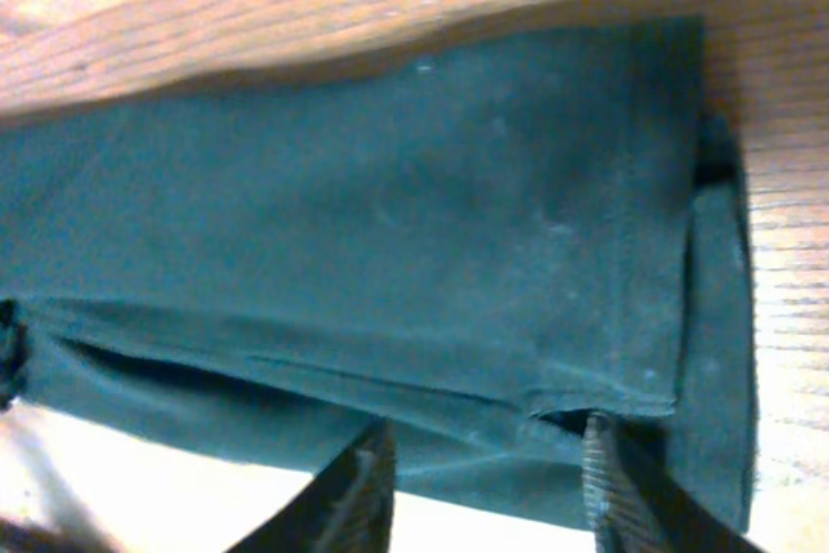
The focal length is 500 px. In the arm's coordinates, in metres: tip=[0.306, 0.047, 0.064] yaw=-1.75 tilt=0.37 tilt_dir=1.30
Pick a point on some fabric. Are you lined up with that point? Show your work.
Fabric: at (424, 246)
Spot straight below the gripper: (566, 309)
Offset right in the picture ≈ -0.050 m
Offset up in the picture ≈ 0.012 m
Picture right, in the arm's axes = (cos(yaw), sin(yaw)) = (cos(-1.75), sin(-1.75)) = (-0.178, -0.984)
Picture up, in the arm's axes = (-sin(yaw), cos(yaw)) = (0.984, -0.178)
Move = offset right * picture right + offset up * picture up = -0.050 * (-0.178, -0.984) + 0.012 * (0.984, -0.178) = (0.021, 0.047) m
Goal = tip + move = (0.306, 0.047) + (0.021, 0.047) = (0.327, 0.094) m
Length of the move = sqrt(0.021^2 + 0.047^2) = 0.051 m
Lined up (within 0.02 m)? 0.051 >= 0.02, so no
